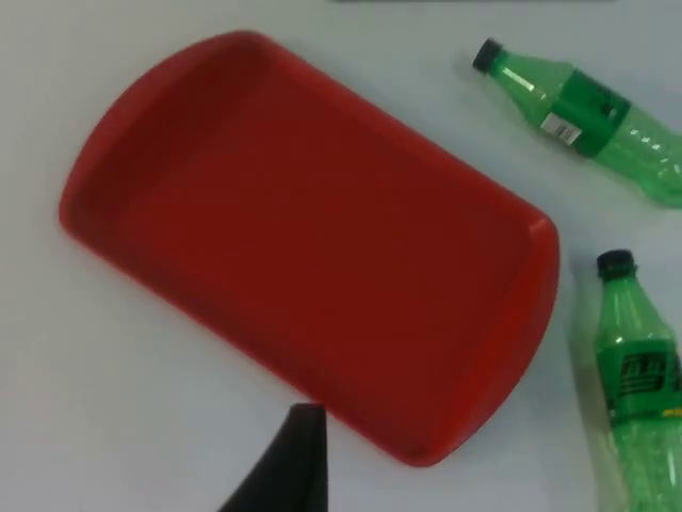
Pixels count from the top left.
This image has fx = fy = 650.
depth to the spot at pixel column 663, row 180: 23.3 inches
the tray @ column 310, row 235 distance from lens: 21.2 inches
farther from viewpoint the spot at pixel column 553, row 43 vs the spot at pixel column 390, row 287: The spot at pixel column 553, row 43
camera proximity the spot at pixel column 638, row 394 vs the spot at pixel column 569, row 78: The spot at pixel column 638, row 394
the spot at pixel column 376, row 164 range from camera: 22.8 inches
